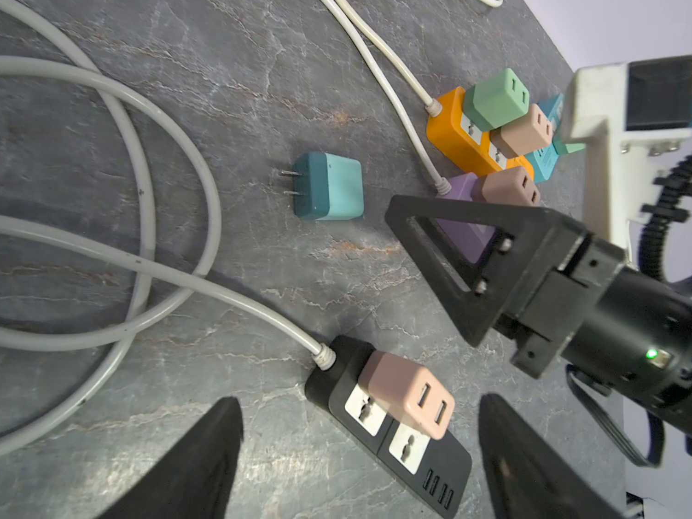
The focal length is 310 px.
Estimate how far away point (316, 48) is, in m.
0.252
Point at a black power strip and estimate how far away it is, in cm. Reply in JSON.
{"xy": [439, 481], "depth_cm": 23.9}
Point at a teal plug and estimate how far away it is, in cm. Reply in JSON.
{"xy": [328, 188], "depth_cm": 21.3}
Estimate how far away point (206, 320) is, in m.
0.185
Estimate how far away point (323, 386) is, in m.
0.202
